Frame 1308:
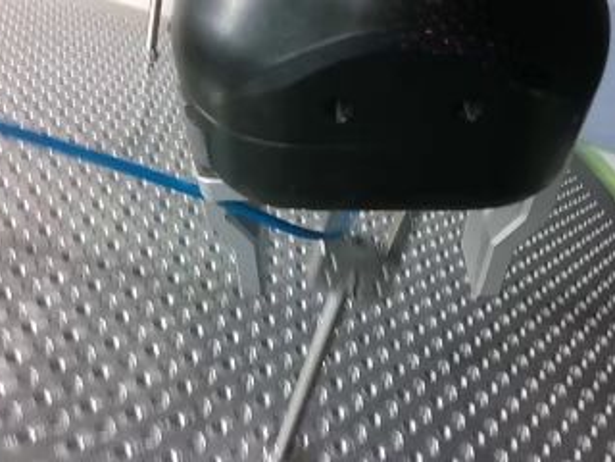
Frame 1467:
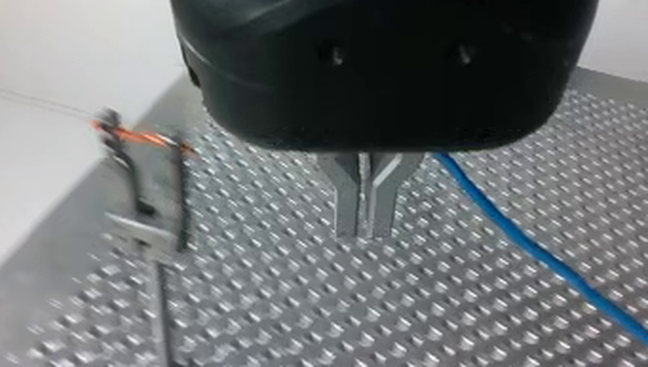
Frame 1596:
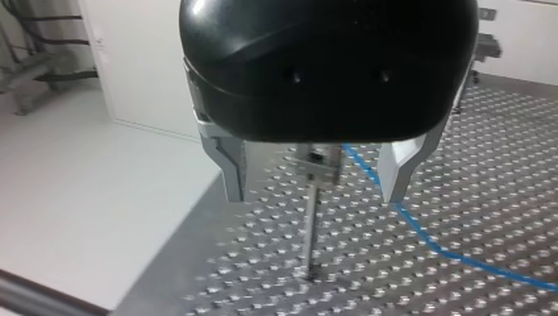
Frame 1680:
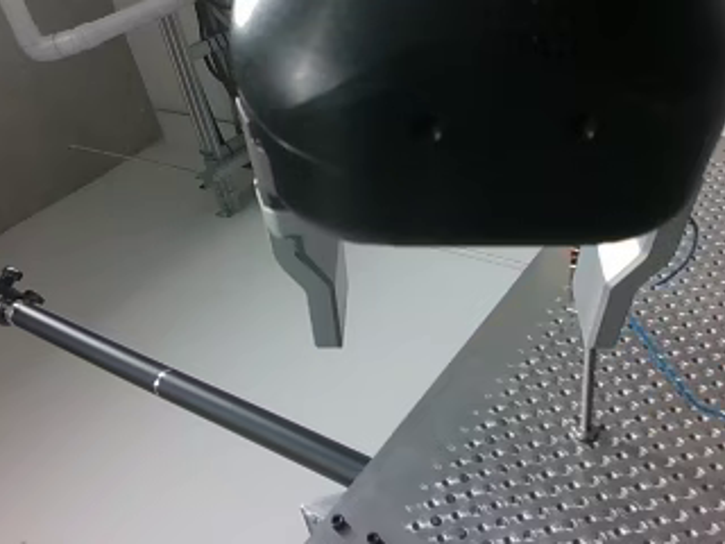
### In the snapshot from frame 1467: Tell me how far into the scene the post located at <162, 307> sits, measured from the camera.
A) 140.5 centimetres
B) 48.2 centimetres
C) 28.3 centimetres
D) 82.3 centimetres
C

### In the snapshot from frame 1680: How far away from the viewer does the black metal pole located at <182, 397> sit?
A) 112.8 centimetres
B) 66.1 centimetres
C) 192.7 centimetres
B

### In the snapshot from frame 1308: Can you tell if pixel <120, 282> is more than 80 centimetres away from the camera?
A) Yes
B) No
B

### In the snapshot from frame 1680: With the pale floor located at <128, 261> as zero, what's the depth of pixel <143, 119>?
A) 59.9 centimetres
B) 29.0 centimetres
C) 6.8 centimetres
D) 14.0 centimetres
A

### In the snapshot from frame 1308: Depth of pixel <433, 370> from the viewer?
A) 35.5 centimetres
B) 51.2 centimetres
A

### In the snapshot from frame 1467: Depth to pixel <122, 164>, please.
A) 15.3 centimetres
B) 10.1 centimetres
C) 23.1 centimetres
C

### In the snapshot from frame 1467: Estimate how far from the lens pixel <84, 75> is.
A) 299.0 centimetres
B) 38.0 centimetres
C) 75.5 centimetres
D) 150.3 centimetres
D

